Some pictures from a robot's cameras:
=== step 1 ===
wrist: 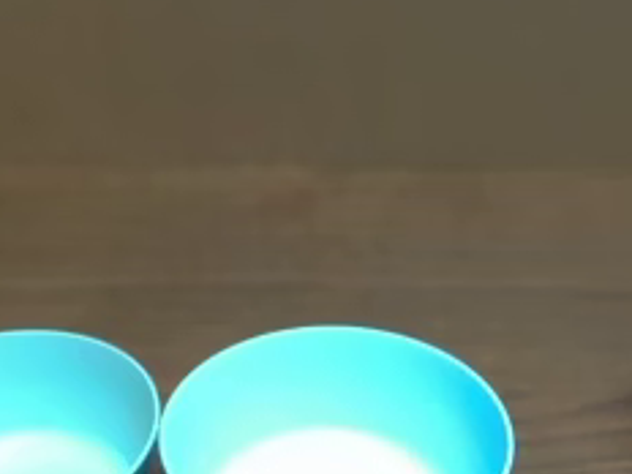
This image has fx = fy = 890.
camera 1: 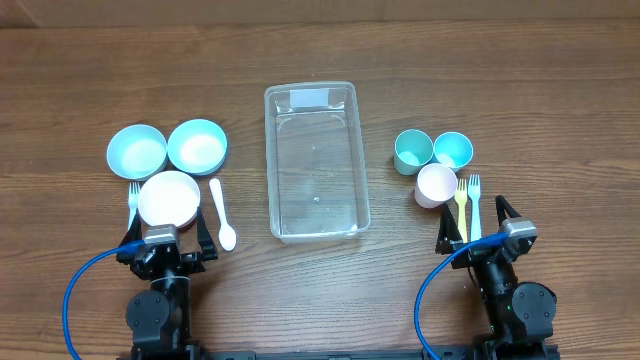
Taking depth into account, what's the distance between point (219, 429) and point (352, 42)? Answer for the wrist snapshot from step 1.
About 31.2 centimetres.
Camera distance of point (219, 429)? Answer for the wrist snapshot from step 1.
Roughly 33.6 centimetres from the viewpoint.
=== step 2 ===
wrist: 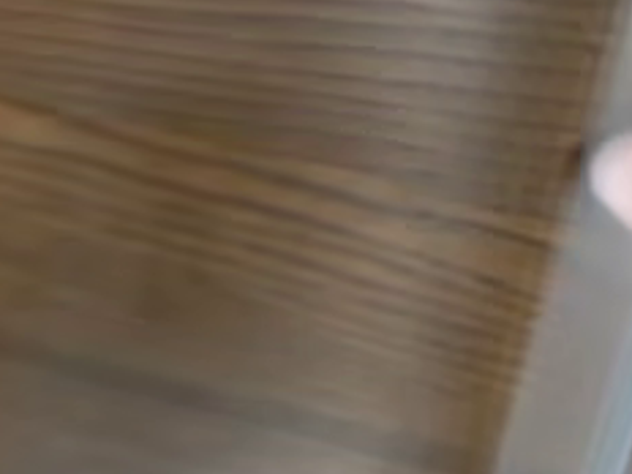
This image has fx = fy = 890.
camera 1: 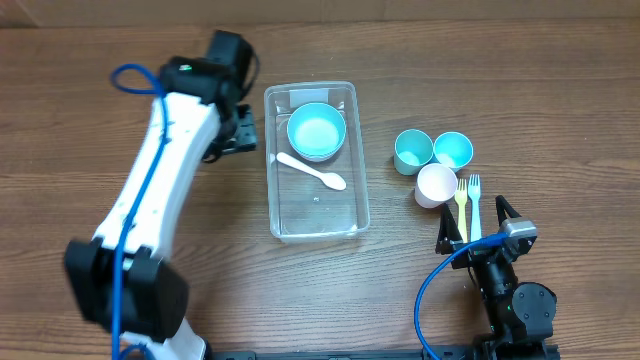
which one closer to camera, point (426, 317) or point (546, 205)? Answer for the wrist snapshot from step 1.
Point (426, 317) is closer to the camera.
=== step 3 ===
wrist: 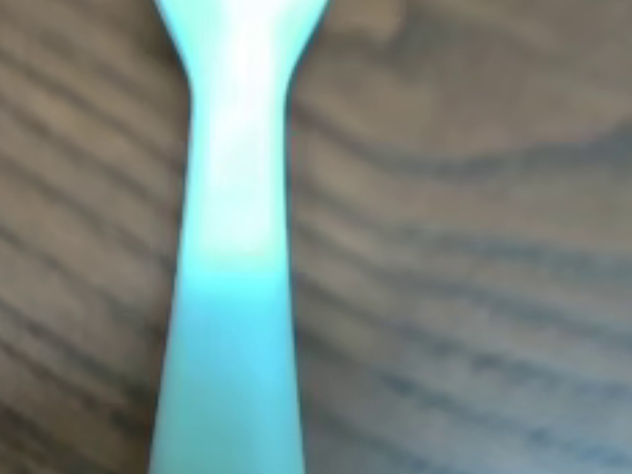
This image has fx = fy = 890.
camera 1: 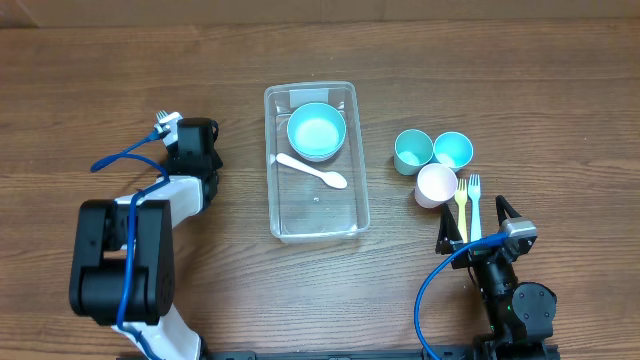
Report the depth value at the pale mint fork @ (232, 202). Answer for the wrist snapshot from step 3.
11.3 centimetres from the camera.
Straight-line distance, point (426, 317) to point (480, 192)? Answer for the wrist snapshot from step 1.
Approximately 15.1 centimetres.
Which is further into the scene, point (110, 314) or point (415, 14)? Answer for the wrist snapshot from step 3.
The more distant is point (415, 14).
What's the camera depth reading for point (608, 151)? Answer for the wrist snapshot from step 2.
25.5 centimetres.
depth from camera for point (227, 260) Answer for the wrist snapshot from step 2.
It's roughly 26.0 centimetres from the lens.
